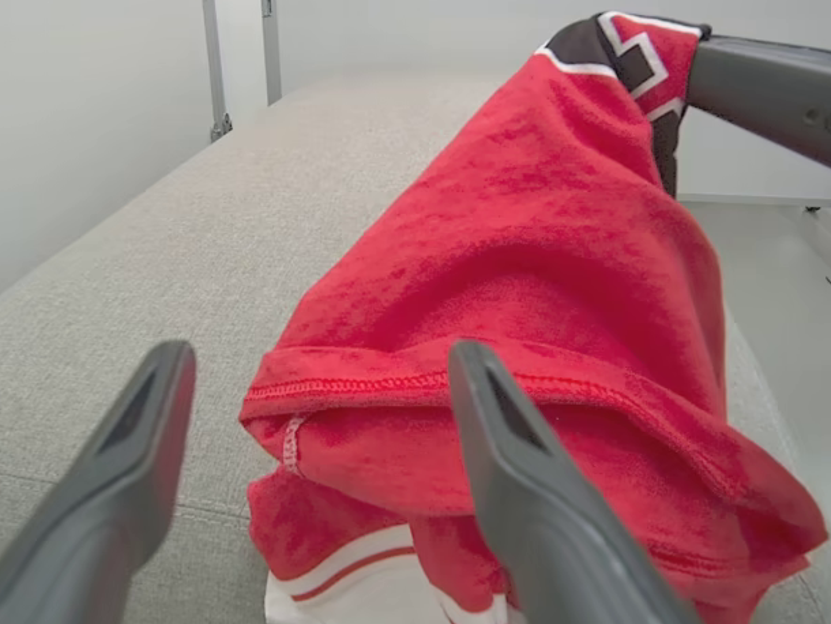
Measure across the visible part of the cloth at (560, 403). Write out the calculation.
Physical size ≈ 15.0 cm
Edges: (382, 217), (754, 607)
Apparent size = √((754 − 382)² + (607 − 217)²) = 539 px
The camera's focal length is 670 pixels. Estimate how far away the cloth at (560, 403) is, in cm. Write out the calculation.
Depth = focal length × physical size ÷ apparent size = 670 × 15.0 ÷ 539 = 18.6 cm
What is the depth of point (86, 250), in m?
0.54
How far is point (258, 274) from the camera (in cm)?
45.2
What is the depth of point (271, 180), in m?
0.62
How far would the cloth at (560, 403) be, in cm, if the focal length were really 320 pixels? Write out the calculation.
Depth = focal length × physical size ÷ apparent size = 320 × 15.0 ÷ 539 = 8.9 cm
